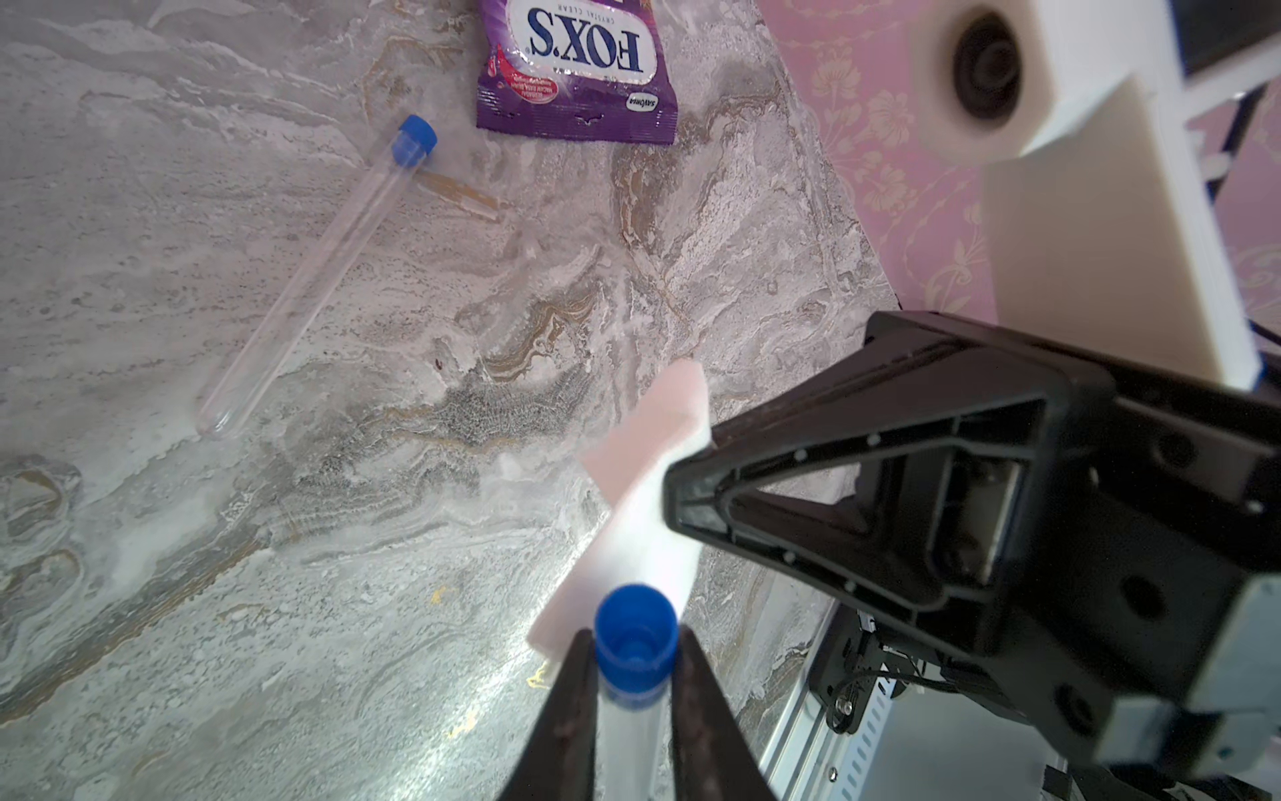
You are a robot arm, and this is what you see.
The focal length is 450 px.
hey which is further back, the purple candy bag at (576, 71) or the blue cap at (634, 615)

I'd go with the purple candy bag.

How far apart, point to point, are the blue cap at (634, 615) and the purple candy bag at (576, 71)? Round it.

About 0.27 metres apart.

